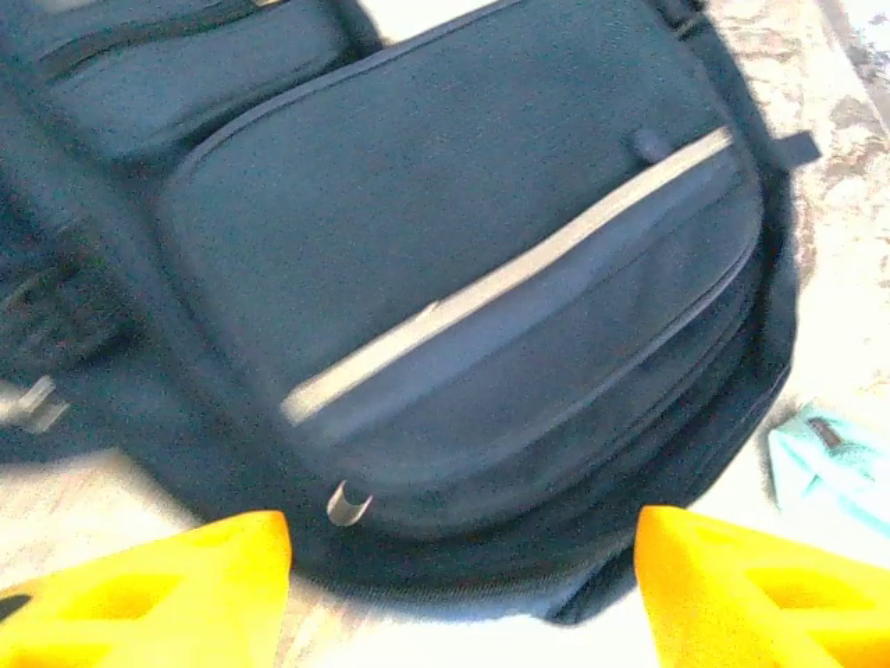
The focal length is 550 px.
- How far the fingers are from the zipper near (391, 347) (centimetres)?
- 11.8 centimetres.
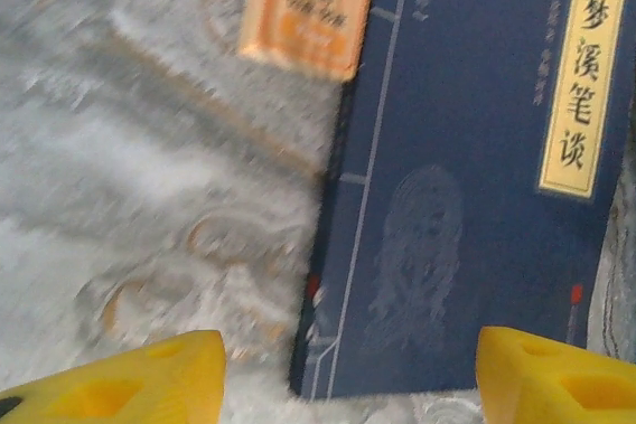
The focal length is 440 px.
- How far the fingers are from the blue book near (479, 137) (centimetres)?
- 9.4 centimetres.
